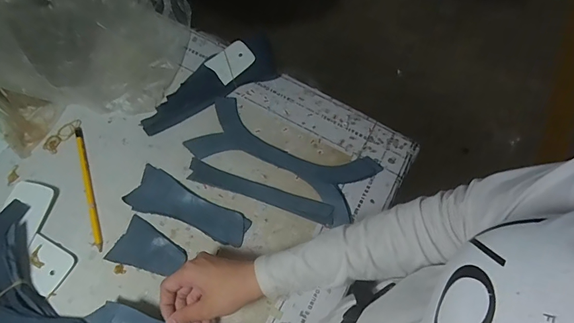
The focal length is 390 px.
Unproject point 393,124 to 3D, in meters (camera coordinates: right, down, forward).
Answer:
(0.476, -0.166, 1.730)

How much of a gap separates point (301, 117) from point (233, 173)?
0.428ft

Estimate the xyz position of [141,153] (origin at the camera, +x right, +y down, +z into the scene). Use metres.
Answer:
(-0.201, -0.011, 0.537)

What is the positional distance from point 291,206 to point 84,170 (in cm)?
27.9

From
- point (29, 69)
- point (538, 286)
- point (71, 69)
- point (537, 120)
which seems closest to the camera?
point (538, 286)

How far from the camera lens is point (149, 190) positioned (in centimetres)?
51.1

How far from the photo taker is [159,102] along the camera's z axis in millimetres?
563

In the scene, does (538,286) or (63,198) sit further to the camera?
(63,198)

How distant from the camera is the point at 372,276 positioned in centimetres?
39.7

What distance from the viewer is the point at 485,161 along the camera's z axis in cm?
161.0

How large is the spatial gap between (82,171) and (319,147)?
1.059 ft

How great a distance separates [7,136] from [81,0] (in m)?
0.218

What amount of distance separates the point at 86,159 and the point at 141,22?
0.788 feet

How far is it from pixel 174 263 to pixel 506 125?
1520mm

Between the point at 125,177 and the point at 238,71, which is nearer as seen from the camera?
the point at 125,177

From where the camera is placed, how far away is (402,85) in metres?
1.725

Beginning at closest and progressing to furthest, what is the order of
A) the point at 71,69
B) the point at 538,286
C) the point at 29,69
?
the point at 538,286
the point at 29,69
the point at 71,69

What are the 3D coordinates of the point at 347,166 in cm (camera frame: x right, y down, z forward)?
(8.5, 0.7, 54.3)

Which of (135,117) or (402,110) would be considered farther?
(402,110)

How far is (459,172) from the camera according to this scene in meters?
1.622

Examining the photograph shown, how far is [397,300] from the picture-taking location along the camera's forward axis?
33.1cm

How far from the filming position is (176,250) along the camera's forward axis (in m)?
0.479

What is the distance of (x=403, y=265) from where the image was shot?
15.18 inches
